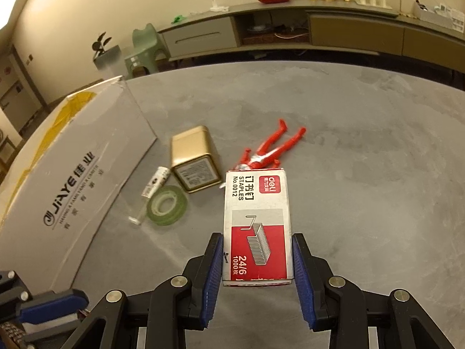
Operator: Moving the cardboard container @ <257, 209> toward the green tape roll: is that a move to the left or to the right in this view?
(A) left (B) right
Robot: (A) left
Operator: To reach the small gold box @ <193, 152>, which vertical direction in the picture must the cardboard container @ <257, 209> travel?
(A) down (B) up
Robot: (B) up
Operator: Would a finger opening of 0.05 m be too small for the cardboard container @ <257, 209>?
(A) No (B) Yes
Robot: (A) No
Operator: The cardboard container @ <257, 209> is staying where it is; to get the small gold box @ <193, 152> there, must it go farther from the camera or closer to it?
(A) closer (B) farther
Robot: (A) closer
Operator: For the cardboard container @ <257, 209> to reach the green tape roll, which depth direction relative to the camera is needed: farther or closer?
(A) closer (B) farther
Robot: (B) farther
